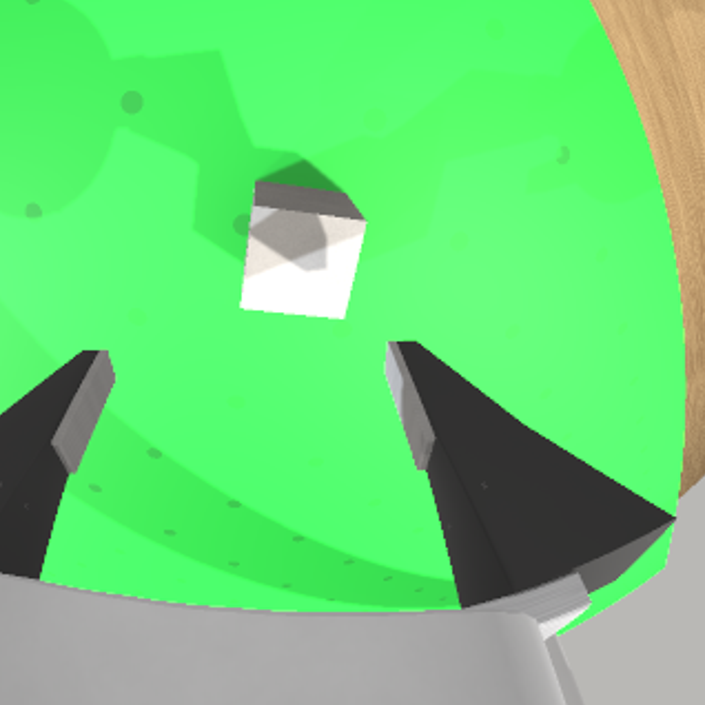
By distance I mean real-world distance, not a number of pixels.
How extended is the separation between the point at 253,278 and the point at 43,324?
0.350ft

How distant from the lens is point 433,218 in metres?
0.152

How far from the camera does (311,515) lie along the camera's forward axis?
251 millimetres

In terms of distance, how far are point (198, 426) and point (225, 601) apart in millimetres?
234

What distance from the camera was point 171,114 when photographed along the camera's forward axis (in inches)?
4.41

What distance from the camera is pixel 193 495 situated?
0.734 feet

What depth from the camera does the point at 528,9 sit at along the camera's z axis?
0.363 ft

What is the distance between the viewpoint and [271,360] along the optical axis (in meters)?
0.176

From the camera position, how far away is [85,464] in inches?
7.85

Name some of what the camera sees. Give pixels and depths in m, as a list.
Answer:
- cube [300,251]: 0.116 m

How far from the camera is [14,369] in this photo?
0.515 feet

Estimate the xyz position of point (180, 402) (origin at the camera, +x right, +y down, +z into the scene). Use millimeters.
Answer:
(-76, 25, 182)

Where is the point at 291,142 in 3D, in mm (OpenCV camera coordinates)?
(-19, -69, 126)

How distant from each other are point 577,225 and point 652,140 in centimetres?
139.9

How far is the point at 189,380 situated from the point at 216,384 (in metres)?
0.012
